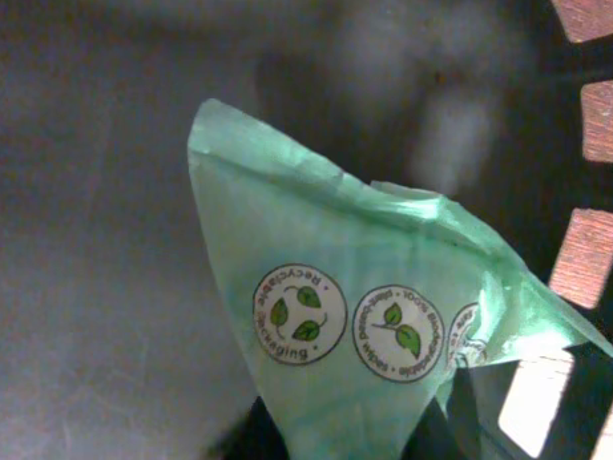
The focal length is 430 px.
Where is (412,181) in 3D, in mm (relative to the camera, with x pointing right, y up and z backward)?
(34, 16, -136)

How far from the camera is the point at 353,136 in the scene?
12.9 centimetres

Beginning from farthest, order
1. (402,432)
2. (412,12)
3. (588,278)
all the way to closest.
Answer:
(588,278), (412,12), (402,432)

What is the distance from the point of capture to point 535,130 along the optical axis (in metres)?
0.14

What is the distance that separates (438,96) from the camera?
131mm

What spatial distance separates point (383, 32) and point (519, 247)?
87 millimetres

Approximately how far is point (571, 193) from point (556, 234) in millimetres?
16

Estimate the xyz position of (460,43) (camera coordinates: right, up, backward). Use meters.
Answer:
(0.047, 0.058, -0.128)

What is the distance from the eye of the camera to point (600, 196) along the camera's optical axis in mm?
151

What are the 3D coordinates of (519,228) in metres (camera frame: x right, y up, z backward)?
(0.076, 0.001, -0.147)

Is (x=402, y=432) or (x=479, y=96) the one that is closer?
(x=402, y=432)

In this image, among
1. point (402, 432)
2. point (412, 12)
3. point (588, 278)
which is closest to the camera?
point (402, 432)

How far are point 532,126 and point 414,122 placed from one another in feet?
0.14

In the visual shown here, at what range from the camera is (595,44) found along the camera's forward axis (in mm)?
137

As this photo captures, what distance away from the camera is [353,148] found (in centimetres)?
13.0

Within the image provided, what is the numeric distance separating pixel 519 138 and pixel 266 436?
0.406 ft

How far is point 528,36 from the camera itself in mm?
132

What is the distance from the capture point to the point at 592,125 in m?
0.14

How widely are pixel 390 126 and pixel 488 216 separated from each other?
47mm

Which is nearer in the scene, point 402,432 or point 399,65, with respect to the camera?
point 402,432

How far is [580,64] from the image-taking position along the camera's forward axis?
0.14 meters

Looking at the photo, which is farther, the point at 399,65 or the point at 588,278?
the point at 588,278
